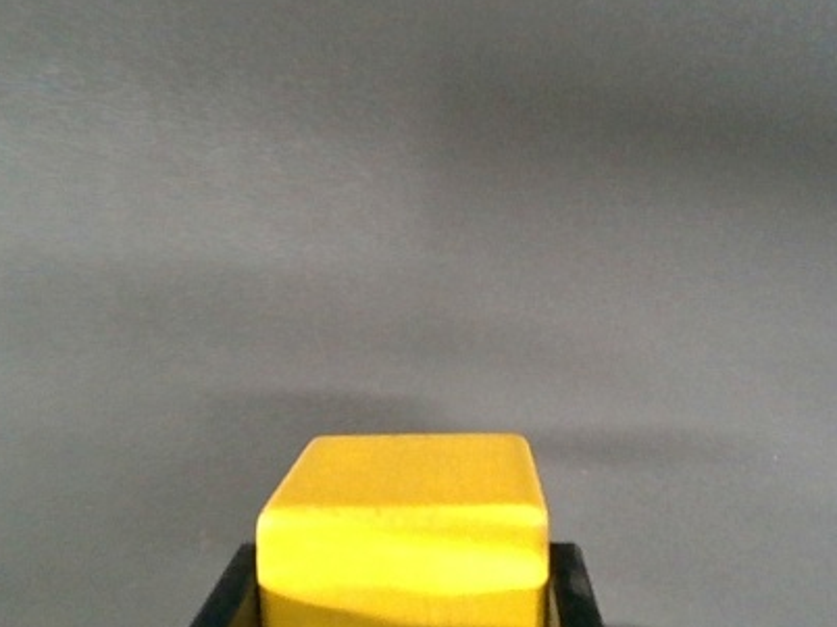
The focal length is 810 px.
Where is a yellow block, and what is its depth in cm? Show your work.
Pixel: (404, 546)
Opposite edges: (263, 605), (542, 605)
Size in pixels = 542 − 263 = 279 px
Real size ≈ 4.8 cm
Depth = focal length × real size ÷ size in pixels = 810 × 4.8 ÷ 279 = 13.9 cm
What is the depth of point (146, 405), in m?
0.281
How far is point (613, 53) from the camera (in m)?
0.258
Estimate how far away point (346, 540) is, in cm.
13.7
